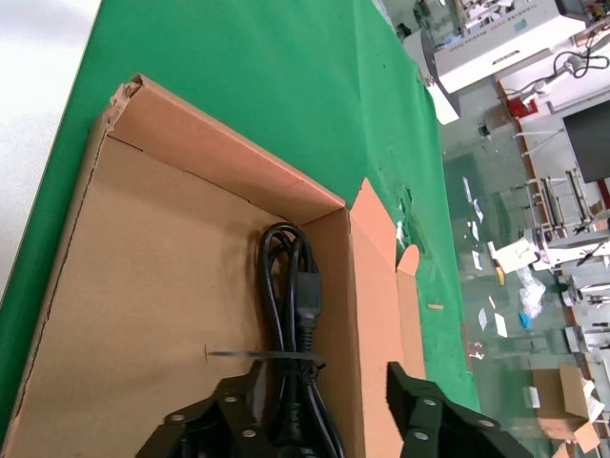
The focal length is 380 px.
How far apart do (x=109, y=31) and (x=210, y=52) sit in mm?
82

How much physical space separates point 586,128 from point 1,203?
7.062 metres

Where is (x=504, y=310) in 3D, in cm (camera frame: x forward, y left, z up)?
(349.1, -186.0, -74.3)

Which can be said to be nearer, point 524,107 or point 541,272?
point 541,272

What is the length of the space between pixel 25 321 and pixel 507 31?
3.165 m

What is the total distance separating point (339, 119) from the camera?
436 millimetres

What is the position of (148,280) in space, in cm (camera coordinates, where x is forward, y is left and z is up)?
(20.8, 8.9, -2.7)

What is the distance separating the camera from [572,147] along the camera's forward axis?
5.596 m

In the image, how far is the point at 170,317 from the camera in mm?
212

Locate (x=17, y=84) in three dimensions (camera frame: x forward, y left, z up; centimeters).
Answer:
(18.3, 14.4, 7.3)

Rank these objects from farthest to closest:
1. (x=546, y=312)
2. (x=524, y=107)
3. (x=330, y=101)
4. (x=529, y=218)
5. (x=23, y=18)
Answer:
(x=524, y=107), (x=529, y=218), (x=546, y=312), (x=330, y=101), (x=23, y=18)

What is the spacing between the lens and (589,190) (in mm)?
5364

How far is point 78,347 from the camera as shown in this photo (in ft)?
0.566

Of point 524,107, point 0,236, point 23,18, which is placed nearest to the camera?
point 0,236

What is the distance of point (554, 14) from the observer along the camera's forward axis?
7.887 feet

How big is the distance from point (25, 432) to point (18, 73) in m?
0.167

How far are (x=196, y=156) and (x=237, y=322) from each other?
0.111 m

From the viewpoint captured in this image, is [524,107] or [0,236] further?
[524,107]

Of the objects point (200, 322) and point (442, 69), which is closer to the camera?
point (200, 322)

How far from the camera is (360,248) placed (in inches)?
12.21

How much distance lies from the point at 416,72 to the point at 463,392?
1.861 ft

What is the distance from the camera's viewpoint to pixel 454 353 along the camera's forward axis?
1.700ft

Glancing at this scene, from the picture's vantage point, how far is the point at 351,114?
463 mm
